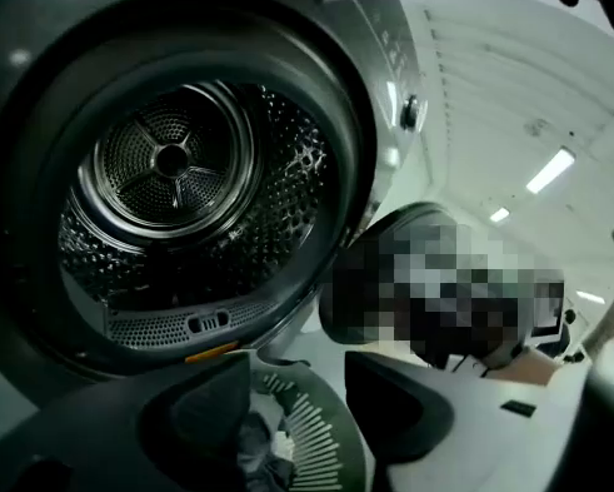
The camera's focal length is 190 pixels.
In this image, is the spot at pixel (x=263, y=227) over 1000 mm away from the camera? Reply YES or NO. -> NO
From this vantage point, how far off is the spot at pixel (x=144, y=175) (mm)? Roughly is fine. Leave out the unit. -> 413
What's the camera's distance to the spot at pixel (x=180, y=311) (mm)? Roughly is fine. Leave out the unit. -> 252
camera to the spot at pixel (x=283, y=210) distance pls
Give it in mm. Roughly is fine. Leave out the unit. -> 568
